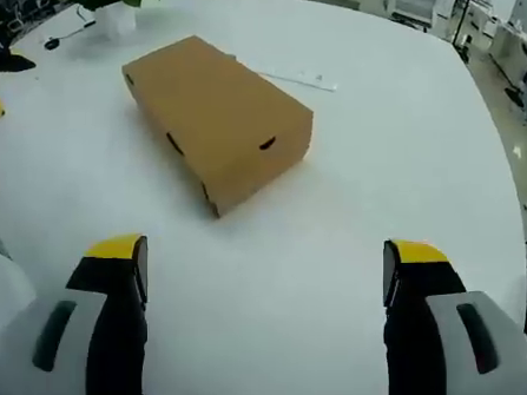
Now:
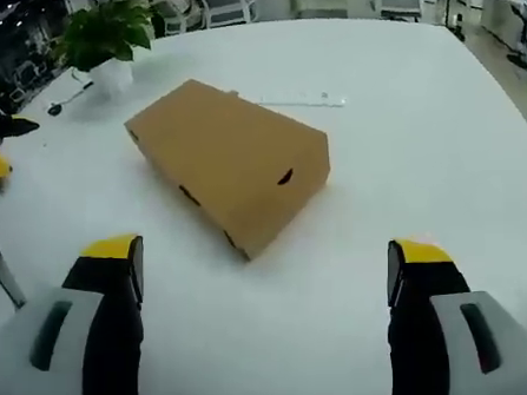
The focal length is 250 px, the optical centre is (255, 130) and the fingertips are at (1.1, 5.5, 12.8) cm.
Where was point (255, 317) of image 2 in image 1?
[224, 278]
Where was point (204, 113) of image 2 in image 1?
[202, 70]
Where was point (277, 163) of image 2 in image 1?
[262, 130]
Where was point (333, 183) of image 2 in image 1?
[310, 160]
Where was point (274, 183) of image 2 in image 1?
[256, 146]
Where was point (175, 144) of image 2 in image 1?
[168, 94]
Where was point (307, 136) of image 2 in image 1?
[294, 110]
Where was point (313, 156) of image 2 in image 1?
[296, 130]
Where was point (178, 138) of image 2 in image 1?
[172, 89]
